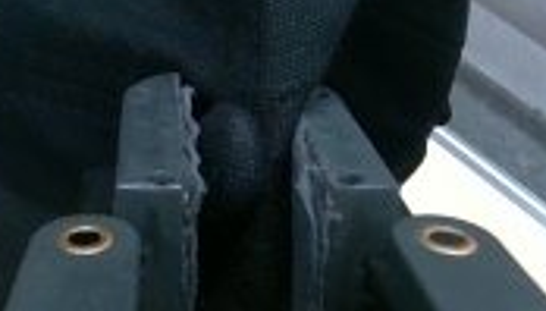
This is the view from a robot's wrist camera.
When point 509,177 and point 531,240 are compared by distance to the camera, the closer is point 531,240.
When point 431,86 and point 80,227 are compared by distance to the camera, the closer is point 80,227.
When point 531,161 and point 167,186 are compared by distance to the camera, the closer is point 167,186.
